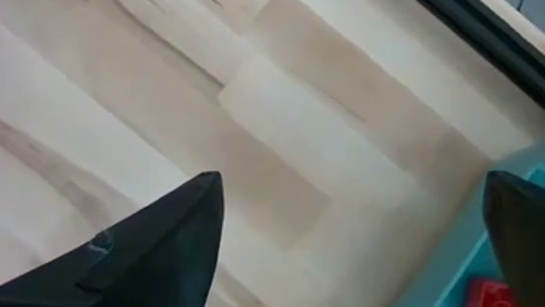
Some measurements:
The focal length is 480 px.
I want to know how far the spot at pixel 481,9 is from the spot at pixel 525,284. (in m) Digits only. 0.256
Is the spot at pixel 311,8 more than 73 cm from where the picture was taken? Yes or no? No
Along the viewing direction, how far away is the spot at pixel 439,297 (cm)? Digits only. 23.3
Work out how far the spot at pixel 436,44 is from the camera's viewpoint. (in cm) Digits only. 30.8
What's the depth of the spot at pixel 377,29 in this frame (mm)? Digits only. 307
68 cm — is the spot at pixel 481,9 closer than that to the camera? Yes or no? Yes
